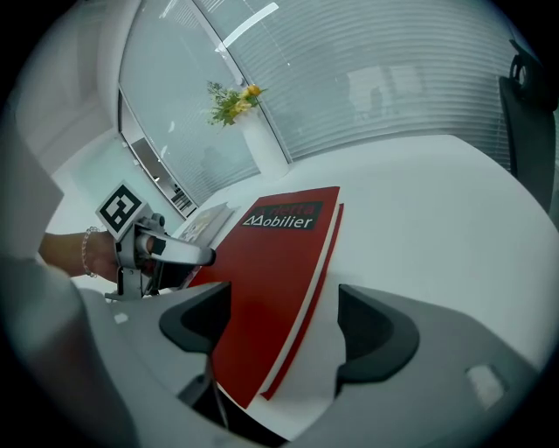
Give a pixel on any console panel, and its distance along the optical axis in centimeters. I don't see any console panel in this image.
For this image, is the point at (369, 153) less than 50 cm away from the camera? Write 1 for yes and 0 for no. 1
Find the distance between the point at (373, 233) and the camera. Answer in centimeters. 14.2 cm
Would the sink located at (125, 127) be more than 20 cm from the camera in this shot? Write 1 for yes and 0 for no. I don't see any sink in this image.
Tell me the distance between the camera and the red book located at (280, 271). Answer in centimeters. 12.1 cm
